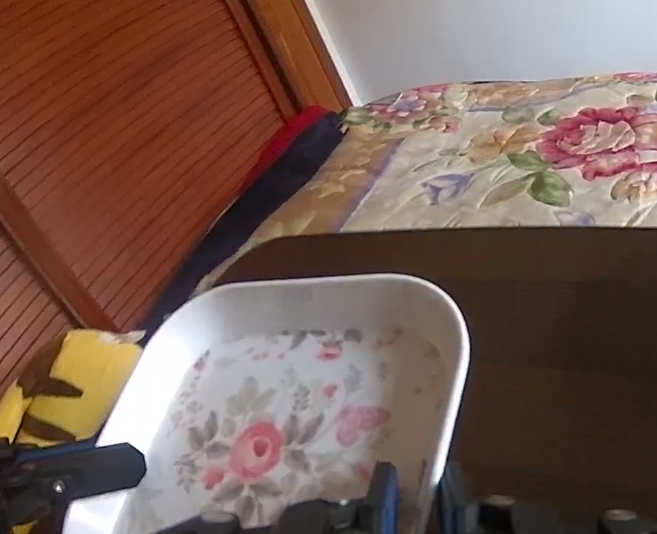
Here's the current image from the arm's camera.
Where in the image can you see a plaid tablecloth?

not visible

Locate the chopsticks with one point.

not visible

Does this frame include the yellow plush toy? Write 1 for yes and 0 for no.

1

If I'm looking through this camera, how far away is the point at x=369, y=92? [feet] Roughly is fine. Say it as you would aloud.

seven feet

